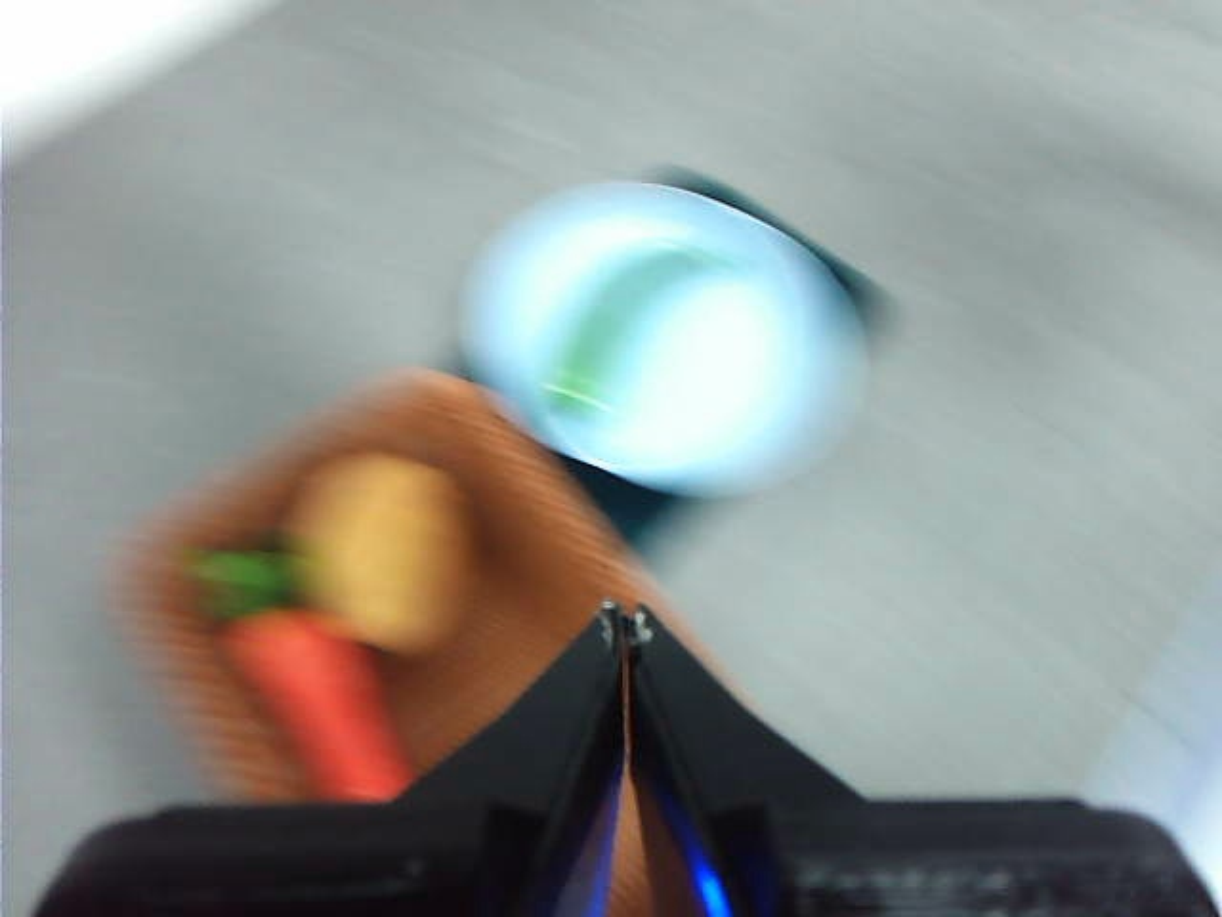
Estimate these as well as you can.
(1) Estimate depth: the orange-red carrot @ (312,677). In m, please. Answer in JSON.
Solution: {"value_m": 0.397}
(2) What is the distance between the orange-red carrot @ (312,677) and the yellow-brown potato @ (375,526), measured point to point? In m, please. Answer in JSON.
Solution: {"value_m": 0.073}
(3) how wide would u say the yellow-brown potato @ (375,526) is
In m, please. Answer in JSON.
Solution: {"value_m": 0.093}
